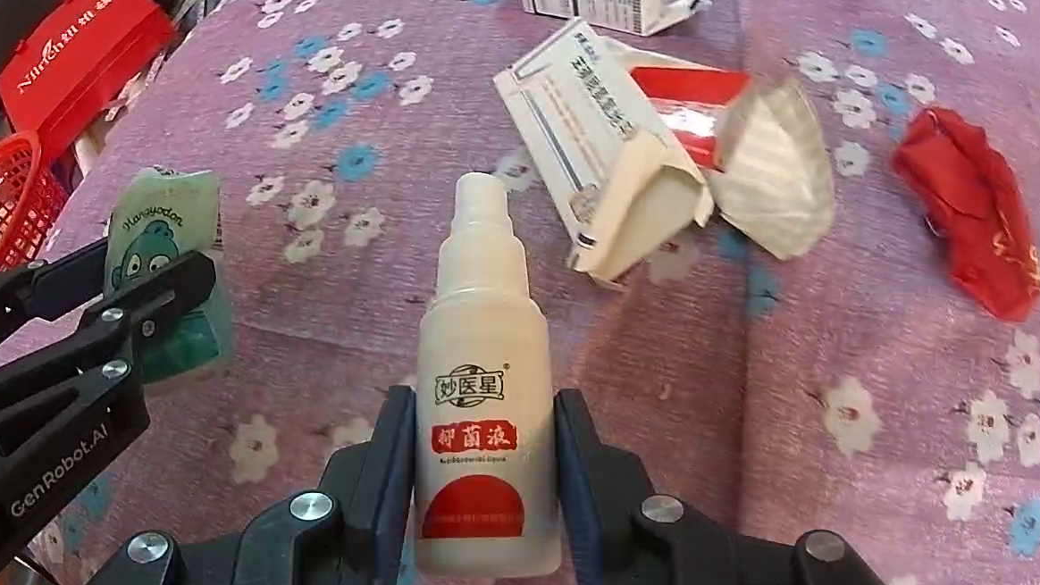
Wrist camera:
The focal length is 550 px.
Q: If a fog effect that thickens with distance were added to this image, which of the packet at pixel (168, 242) or the white spray bottle at pixel (485, 358) would stay more clearly visible?
A: The white spray bottle
Q: If the white spray bottle at pixel (485, 358) and the packet at pixel (168, 242) were towed in a line straight toward the camera, would the white spray bottle at pixel (485, 358) be in front?
A: Yes
Q: If a tape measure were stretched from the white spray bottle at pixel (485, 358) to the packet at pixel (168, 242), which way would it unroll in the image, left or right?
A: Left
